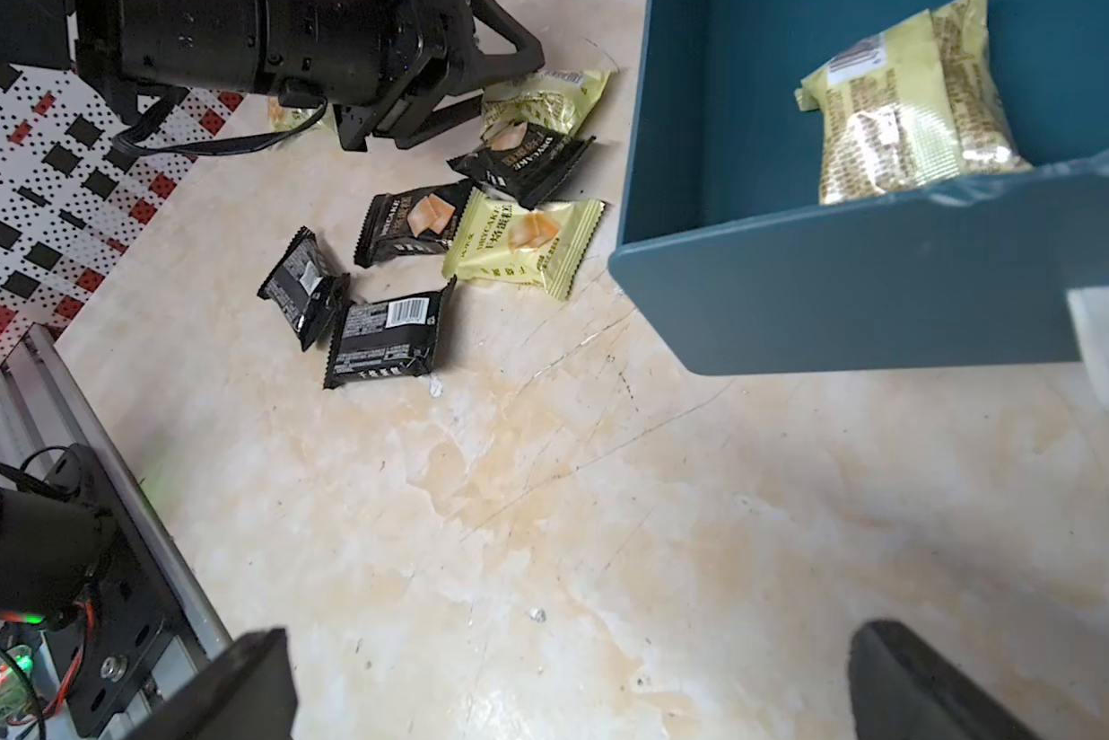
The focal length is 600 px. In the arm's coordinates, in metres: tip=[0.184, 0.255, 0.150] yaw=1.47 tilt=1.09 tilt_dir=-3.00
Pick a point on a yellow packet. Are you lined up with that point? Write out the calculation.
Yellow packet: at (513, 244)
Going straight down, the gripper lands at: (741, 716)
Offset right in the picture ≈ -0.081 m
Offset up in the picture ≈ 0.199 m
Picture right, in the arm's axes = (cos(yaw), sin(yaw)) = (cos(1.47), sin(1.47)) = (0.101, 0.995)
Picture up, in the arm's axes = (-sin(yaw), cos(yaw)) = (-0.995, 0.101)
Move = offset right * picture right + offset up * picture up = -0.081 * (0.101, 0.995) + 0.199 * (-0.995, 0.101) = (-0.206, -0.060) m
Goal = tip + move = (0.184, 0.255) + (-0.206, -0.060) = (-0.022, 0.195) m
Distance to move = sqrt((-0.206)^2 + (-0.060)^2) = 0.215 m
Lined up (within 0.02 m)? 0.215 >= 0.02, so no
